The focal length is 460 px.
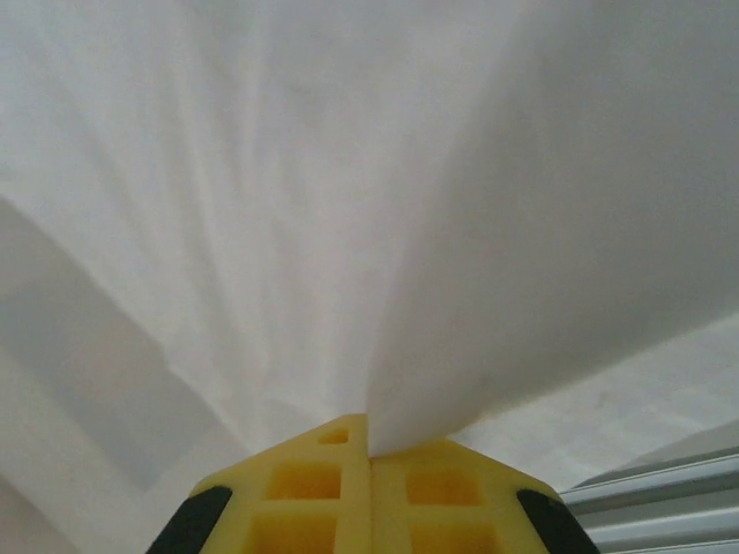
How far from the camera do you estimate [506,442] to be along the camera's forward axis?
226 mm

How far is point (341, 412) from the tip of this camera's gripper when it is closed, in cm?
17.9

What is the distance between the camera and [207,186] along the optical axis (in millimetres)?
229

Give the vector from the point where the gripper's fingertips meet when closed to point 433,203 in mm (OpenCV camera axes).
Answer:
(26, -63, 90)

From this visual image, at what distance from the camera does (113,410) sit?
38.3 centimetres

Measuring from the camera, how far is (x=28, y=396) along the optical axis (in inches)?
17.55

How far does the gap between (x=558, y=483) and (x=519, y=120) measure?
0.579ft

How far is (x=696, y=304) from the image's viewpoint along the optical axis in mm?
161

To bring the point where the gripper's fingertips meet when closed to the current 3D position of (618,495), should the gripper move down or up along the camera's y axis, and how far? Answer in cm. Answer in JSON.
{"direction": "down", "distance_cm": 7.0}

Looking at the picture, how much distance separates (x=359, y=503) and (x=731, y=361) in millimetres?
171

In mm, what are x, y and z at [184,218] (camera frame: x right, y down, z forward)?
(-100, -32, 246)

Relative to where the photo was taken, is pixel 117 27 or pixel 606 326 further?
pixel 117 27

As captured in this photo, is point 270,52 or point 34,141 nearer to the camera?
point 270,52

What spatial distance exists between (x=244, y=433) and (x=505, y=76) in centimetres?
27.6

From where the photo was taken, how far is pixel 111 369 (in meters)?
0.353

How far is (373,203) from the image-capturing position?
196mm

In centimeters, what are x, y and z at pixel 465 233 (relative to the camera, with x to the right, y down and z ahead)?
(4.0, -1.8, 18.3)

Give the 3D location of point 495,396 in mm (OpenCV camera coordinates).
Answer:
(61, 56, 213)

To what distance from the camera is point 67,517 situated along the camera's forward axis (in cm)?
58.0

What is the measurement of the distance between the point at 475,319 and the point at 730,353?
0.093m

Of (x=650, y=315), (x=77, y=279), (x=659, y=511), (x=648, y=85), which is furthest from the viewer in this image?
(x=77, y=279)

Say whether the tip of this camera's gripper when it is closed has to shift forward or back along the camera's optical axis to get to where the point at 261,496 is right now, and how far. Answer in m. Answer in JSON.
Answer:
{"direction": "back", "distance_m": 0.031}

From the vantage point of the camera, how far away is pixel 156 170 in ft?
0.783

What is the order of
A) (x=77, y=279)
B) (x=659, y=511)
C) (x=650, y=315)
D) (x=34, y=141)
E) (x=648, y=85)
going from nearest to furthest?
(x=648, y=85)
(x=650, y=315)
(x=659, y=511)
(x=34, y=141)
(x=77, y=279)

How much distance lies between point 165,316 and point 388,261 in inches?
6.61

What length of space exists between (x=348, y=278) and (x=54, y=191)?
0.668 ft

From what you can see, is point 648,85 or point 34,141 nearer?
point 648,85
